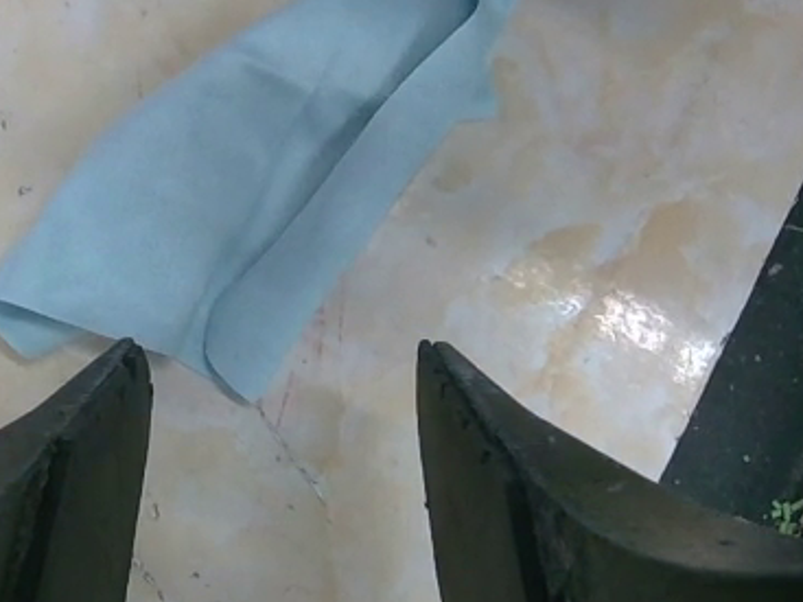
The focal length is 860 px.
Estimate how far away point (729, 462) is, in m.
0.202
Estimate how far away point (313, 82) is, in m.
0.193
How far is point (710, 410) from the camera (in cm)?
20.4
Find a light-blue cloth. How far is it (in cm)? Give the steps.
Pixel: (206, 226)
Endpoints: (184, 74), (374, 229)
Size in pixels = √((374 − 184)² + (229 − 74)²) = 245 px
Physical size ≈ 5.5 cm
Depth = focal length × physical size / size in pixels = 860 × 5.5 / 245 = 19.3 cm
